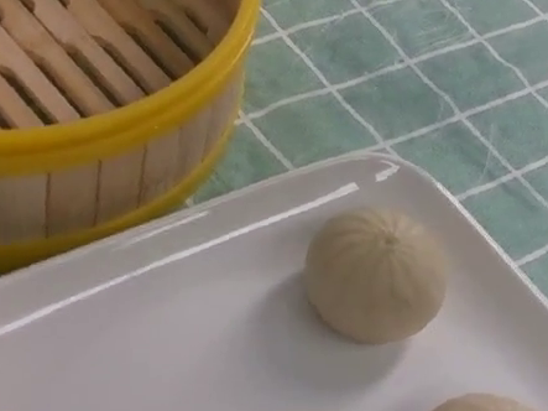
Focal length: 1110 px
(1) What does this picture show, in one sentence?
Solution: It shows a pale pleated bun on a white tray beside a yellow-rimmed steamer basket.
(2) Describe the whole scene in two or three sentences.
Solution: A white tray with a pleated bun on it rests on a green surface with a white grid pattern, and part of another rounded item shows at the bottom edge. To the upper left is a round slatted steamer basket with yellow rims.
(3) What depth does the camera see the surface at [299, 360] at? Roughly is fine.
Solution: Approximately 0.40 metres
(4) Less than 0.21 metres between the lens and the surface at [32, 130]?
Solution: No
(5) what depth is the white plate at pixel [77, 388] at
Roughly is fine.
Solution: Approximately 0.38 metres
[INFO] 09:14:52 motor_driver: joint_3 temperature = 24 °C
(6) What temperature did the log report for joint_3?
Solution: The log reported 24 °C for joint_3.
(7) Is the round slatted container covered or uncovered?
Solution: It is uncovered, with its slats showing.
